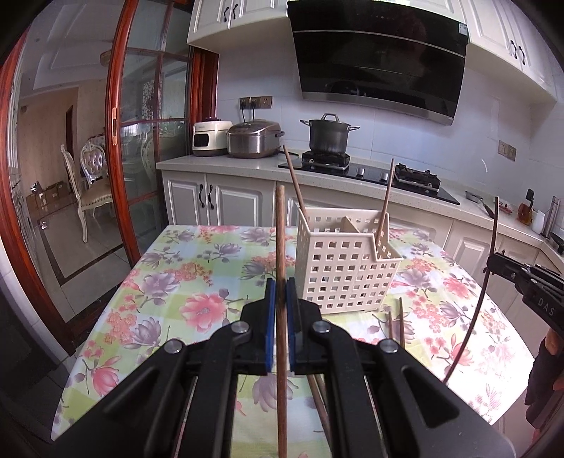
1. Please tell me the depth of the floral tablecloth near (169, 282) as seen from the camera. A rough figure will do. Spell it out.
thirty-six centimetres
2. Point (423, 288) closer than 70 centimetres to the lens? Write 1 for yes and 0 for no.
1
3. Is point (328, 95) further back in the scene than point (206, 109)? Write 1 for yes and 0 for no.
0
